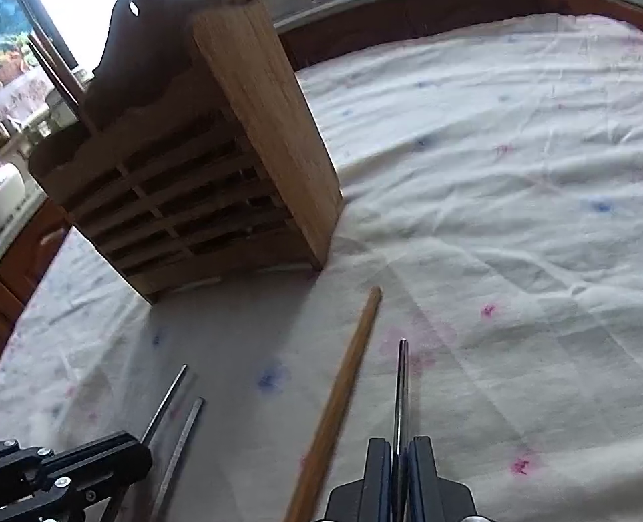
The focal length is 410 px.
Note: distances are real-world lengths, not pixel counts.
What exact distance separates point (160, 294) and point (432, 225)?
183mm

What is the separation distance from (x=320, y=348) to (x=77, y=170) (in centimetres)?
16.5

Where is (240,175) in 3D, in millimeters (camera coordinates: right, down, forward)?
(-37, -39, 182)

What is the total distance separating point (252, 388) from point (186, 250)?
94 millimetres

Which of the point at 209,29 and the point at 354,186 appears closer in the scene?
the point at 209,29

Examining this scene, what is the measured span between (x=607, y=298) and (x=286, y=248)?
0.492 feet

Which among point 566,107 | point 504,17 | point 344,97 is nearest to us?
point 566,107

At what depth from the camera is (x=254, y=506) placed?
0.428 feet

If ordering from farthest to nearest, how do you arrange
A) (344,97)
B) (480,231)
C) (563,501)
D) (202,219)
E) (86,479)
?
(344,97) → (202,219) → (480,231) → (86,479) → (563,501)

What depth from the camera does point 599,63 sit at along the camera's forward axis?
0.901 feet

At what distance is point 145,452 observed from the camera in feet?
0.531

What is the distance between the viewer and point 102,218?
219 mm

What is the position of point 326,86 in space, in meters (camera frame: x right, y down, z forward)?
(-0.001, -0.195, 0.430)

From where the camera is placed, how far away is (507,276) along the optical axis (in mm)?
155

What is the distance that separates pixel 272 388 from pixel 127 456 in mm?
74

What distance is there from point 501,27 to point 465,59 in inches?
3.70

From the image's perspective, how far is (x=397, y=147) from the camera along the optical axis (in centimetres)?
27.2

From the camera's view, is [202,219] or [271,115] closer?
[271,115]

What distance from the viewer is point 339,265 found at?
206 mm

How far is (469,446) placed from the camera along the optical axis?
114 millimetres

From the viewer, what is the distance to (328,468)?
13.0 cm

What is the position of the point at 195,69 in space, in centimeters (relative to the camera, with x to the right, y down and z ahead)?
(-5.2, -7.8, 14.7)

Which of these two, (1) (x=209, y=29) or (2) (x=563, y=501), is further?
(1) (x=209, y=29)
